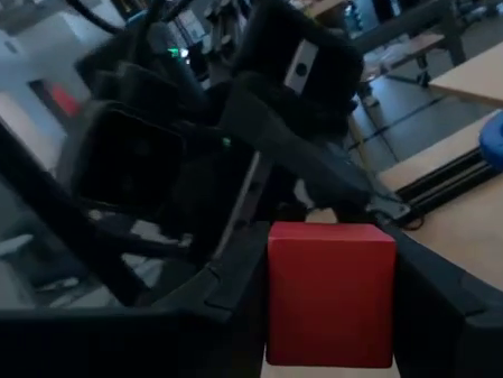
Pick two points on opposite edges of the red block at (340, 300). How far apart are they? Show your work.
Actual span ≈ 2.9 cm
Endpoints: (268, 300), (392, 300)
Span in pixels = 392 − 268 = 124 px
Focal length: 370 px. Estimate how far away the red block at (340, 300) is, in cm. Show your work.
Depth = focal length × actual span / span in pixels = 370 × 2.9 / 124 = 8.7 cm
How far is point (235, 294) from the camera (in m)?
0.065
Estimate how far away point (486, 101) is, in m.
0.846
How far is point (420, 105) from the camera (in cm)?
276.9
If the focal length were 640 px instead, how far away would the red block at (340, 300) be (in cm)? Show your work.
Depth = focal length × actual span / span in pixels = 640 × 2.9 / 124 = 15.0 cm
